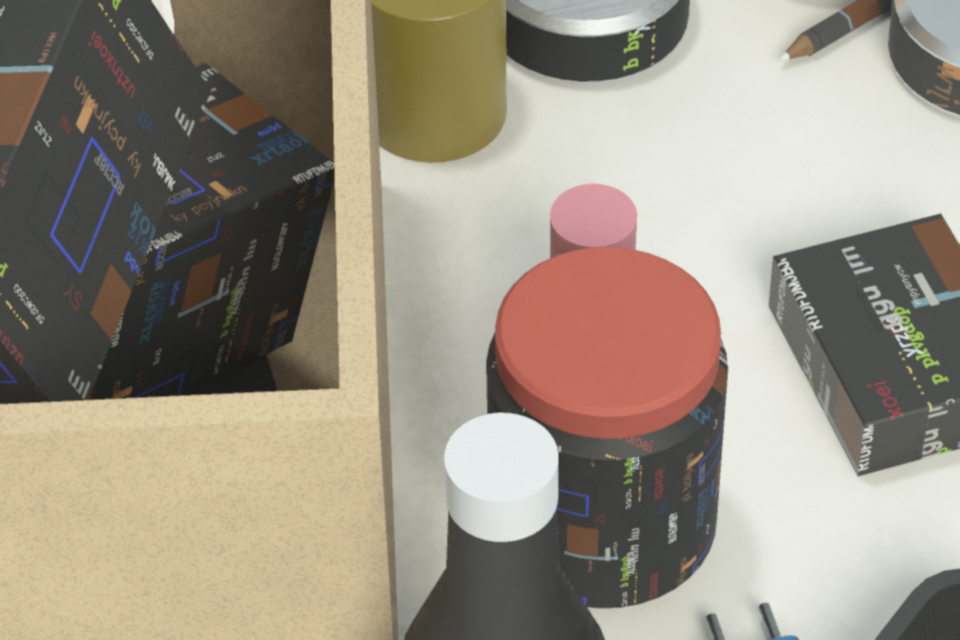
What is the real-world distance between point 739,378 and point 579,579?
126mm

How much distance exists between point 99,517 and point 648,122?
1.376 feet

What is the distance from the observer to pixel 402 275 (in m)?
1.129

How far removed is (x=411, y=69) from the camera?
3.710ft

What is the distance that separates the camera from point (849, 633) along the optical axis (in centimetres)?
101.5

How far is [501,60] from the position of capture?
1.152 meters

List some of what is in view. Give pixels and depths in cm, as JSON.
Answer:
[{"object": "box", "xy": [878, 337], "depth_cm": 106.5}]

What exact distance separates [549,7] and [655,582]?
0.273 meters

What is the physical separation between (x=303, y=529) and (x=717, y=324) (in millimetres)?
194

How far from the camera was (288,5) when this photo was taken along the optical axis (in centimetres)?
107.3

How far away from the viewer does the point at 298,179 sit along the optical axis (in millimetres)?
984

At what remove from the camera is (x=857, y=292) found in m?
1.079

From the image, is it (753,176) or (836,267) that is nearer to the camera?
(836,267)

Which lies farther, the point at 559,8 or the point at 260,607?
the point at 559,8

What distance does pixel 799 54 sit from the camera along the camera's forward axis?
47.17 inches

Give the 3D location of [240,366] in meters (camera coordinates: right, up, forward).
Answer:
(-0.084, -0.016, 1.028)

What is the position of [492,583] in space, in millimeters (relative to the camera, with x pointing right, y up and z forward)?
(3, -71, 791)

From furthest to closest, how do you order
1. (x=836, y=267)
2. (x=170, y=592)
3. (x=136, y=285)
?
(x=836, y=267) → (x=136, y=285) → (x=170, y=592)
